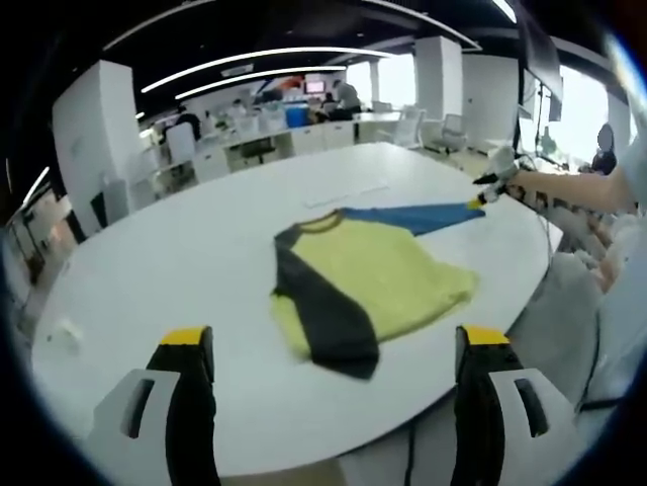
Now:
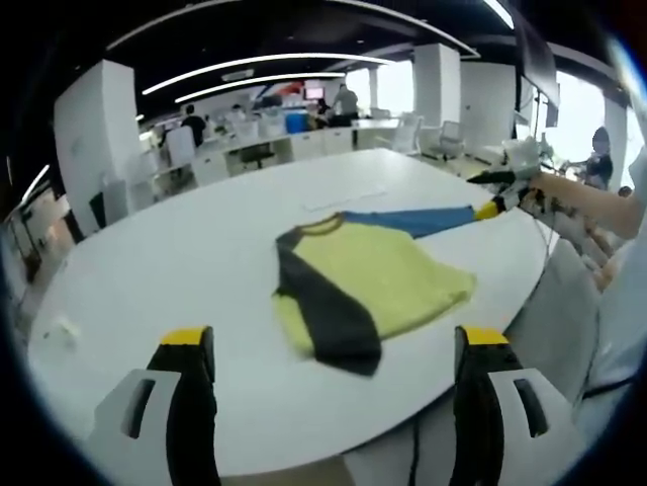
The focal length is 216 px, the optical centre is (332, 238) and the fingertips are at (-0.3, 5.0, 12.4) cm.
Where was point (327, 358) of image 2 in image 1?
[324, 361]
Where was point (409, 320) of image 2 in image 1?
[409, 322]
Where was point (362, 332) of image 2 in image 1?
[359, 334]
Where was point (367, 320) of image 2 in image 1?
[365, 322]
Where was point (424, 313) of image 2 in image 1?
[423, 314]
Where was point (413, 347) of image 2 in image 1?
[412, 349]
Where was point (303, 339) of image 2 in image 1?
[300, 341]
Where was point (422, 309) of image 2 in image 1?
[421, 310]
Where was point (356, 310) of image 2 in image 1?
[354, 311]
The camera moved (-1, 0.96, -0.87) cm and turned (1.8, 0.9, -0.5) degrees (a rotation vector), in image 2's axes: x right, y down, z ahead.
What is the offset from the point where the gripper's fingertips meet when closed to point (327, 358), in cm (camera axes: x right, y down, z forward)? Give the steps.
In image 1: (324, 361)
Lens distortion: significant, but it mostly cancels in the depth
Without the rotation = (324, 361) rotated by (-1.8, -0.9, 0.5) degrees = (319, 370)
Disparity in y = 370 - 358 = 12 px
Pixels from centre = 370 - 238 = 132 px
Depth = (focal length * move down - pixels from centre * move ahead) / disparity = (216 * 0.96 - 132 * (-0.87)) / 12 = (207.36 - (-114.84)) / 12 = 322.2 / 12 = 26.8 cm
Right of the camera: about -0.7 cm
Down from the camera: about 16.8 cm
From the fingertips = (right, down, depth) - fingertips = (-0.7, 16.8, 26.8) - (-0.3, 5.0, 12.4) = (-0.4, 11.8, 14.4) cm
If I closed now, would that point be between the fingertips? no
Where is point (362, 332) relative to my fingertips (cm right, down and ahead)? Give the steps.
In image 1: (359, 334)
Lens distortion: small
Without the rotation = (359, 334) rotated by (-1.8, -0.9, 0.5) degrees = (355, 342)
Disparity in y = 342 - 332 = 10 px
Pixels from centre = 342 - 238 = 104 px
Depth = (focal length * move down - pixels from centre * move ahead) / disparity = (216 * 0.96 - 104 * (-0.87)) / 10 = (207.36 - (-90.48)) / 10 = 297.84 / 10 = 29.8 cm
Right of the camera: about 4.5 cm
Down from the camera: about 14.1 cm
From the fingertips = (right, down, depth) - fingertips = (4.5, 14.1, 29.8) - (-0.3, 5.0, 12.4) = (4.8, 9.1, 17.4) cm
If I closed now, would that point be between the fingertips? no
